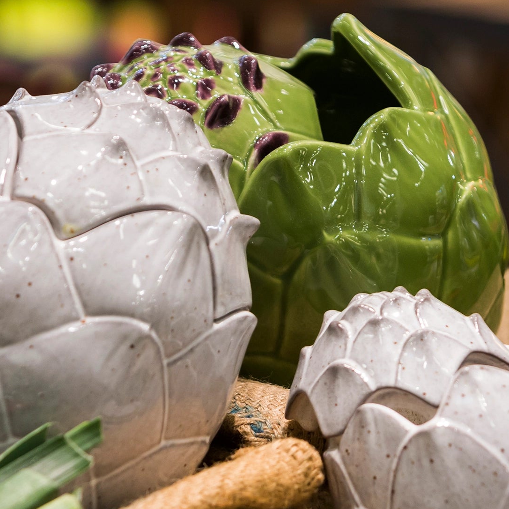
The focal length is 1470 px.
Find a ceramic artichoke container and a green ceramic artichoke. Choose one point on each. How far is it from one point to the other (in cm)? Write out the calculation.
Ceramic artichoke container: at (40, 294), depth ≈ 57.8 cm
Green ceramic artichoke: at (338, 176), depth ≈ 71.2 cm
Gap across the image ≈ 14.1 cm
Depth gap = 71.2 − 57.8 = 13.4 cm
Straight-line distance = √(gap across the image² + depth gap²) = √(14.1² + 13.4²) = 19.5 cm
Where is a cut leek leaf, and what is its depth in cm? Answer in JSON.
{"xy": [22, 457], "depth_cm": 57.0}
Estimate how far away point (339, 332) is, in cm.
63.8
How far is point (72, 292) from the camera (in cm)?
58.1
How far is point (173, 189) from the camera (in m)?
0.61
